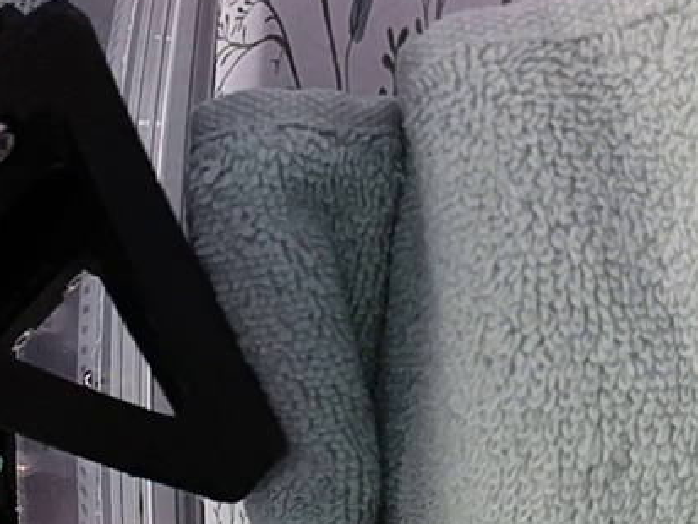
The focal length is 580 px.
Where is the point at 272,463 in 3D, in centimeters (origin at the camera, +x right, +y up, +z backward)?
(-1.1, -3.1, -8.4)

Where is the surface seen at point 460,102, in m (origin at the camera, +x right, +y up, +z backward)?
(0.016, 0.022, -0.077)

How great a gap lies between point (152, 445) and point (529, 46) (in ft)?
0.25

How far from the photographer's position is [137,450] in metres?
0.08

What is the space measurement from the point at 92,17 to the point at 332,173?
442 millimetres

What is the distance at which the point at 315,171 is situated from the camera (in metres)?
0.09

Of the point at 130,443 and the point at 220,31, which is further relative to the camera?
the point at 220,31

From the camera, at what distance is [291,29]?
0.15 meters

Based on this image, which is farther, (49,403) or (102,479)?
(102,479)

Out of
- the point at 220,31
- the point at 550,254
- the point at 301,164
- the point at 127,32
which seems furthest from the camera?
the point at 127,32

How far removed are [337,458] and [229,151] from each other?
0.05 metres

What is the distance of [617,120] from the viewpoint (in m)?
0.06

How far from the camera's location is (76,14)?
0.07m

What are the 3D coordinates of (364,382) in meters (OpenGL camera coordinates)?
(0.002, -0.019, -0.090)

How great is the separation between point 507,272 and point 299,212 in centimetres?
3.3

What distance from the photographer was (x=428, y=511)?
81 millimetres

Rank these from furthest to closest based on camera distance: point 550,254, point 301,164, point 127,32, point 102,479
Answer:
1. point 127,32
2. point 102,479
3. point 301,164
4. point 550,254

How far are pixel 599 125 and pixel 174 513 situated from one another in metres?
0.20

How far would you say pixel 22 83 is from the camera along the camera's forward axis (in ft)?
0.23

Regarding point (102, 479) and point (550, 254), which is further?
point (102, 479)

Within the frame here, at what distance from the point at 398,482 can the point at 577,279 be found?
4.4 cm

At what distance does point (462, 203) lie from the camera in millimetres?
77

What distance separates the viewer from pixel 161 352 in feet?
0.27
